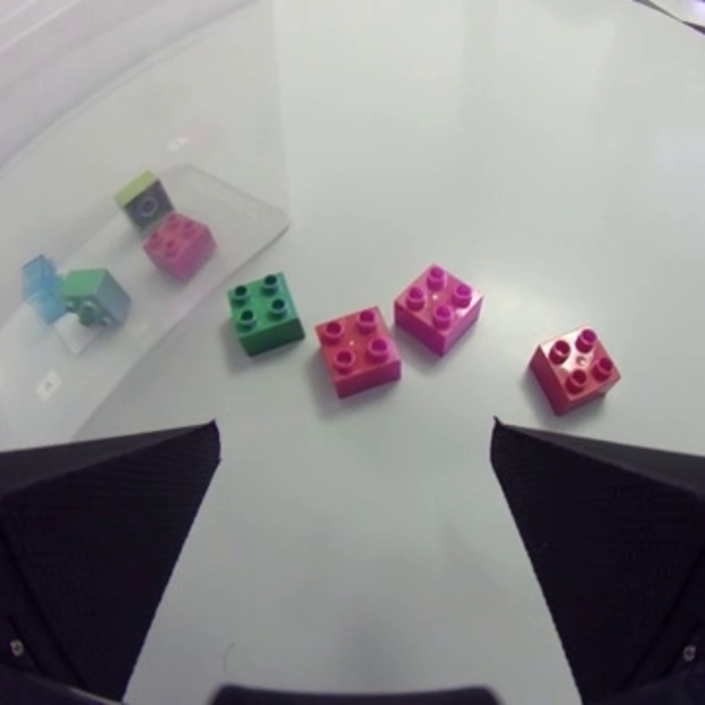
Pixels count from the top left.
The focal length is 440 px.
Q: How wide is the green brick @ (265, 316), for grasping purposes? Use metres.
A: 0.032
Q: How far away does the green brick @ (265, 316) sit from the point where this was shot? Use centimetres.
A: 21.5
